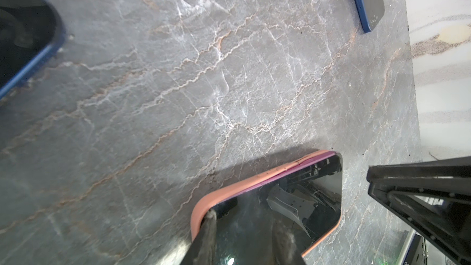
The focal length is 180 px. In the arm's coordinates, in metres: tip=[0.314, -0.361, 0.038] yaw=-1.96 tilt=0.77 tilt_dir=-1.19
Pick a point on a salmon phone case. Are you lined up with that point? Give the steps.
Salmon phone case: at (230, 191)
Spot straight below the gripper: (224, 215)
Error right in the image ≈ 0.004 m
Error up in the image ≈ 0.012 m
Image right, in the arm's axes = (cos(yaw), sin(yaw)) = (cos(-1.96), sin(-1.96)) = (-0.379, -0.925)
Image up, in the arm's axes = (-sin(yaw), cos(yaw)) = (0.925, -0.379)
Move = error right × image right + error up × image up = 0.004 × (-0.379, -0.925) + 0.012 × (0.925, -0.379) = (0.010, -0.008) m
Goal = tip + move = (0.314, -0.361) + (0.010, -0.008) = (0.324, -0.369) m
Distance to move = √(0.010² + (-0.008)²) = 0.013 m
Lined up (within 0.02 m)? 0.013 < 0.02, so yes
